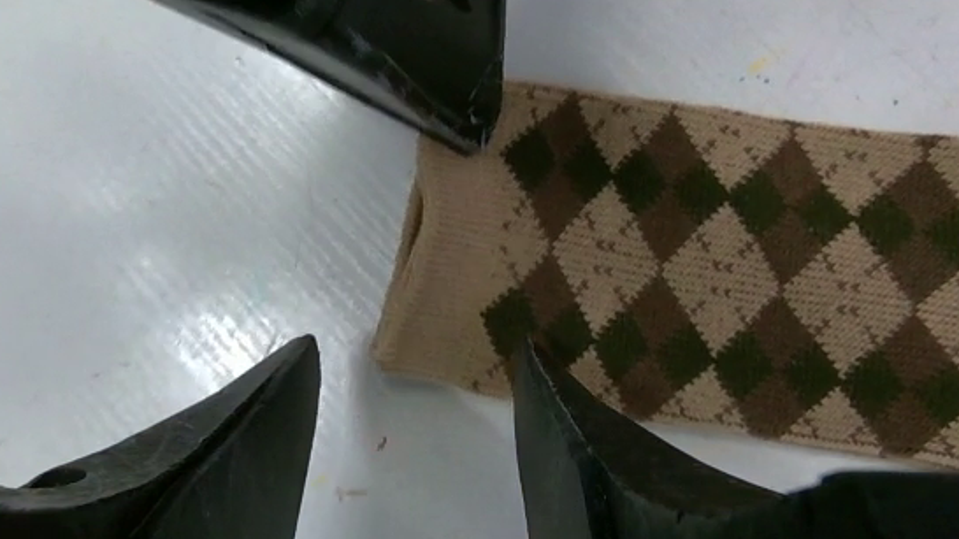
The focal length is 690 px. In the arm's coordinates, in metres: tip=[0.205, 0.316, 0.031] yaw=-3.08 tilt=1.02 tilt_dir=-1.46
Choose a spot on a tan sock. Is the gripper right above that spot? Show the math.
Tan sock: at (749, 274)
Spot straight below the gripper: (424, 359)
Offset right in the image ≈ 0.079 m
Offset up in the image ≈ 0.021 m
Image right, in the arm's axes = (cos(yaw), sin(yaw)) = (cos(-3.08), sin(-3.08)) = (-0.998, -0.062)
Image up, in the arm's axes = (-sin(yaw), cos(yaw)) = (0.062, -0.998)
Move = offset right · image right + offset up · image up = 0.079 · (-0.998, -0.062) + 0.021 · (0.062, -0.998) = (-0.078, -0.026) m
Goal = tip + move = (0.205, 0.316) + (-0.078, -0.026) = (0.127, 0.290) m
Distance to move = √((-0.078)² + (-0.026)²) = 0.082 m
Lined up (within 0.02 m)? 0.082 ≥ 0.02, so no
